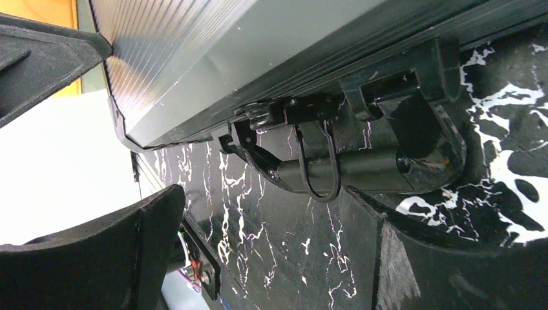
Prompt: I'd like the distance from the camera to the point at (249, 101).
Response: 12.1 centimeters

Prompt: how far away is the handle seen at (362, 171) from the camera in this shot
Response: 14.0 centimeters

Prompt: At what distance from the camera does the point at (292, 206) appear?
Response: 22.7 centimeters

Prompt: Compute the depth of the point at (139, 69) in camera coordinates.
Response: 14.9 centimeters

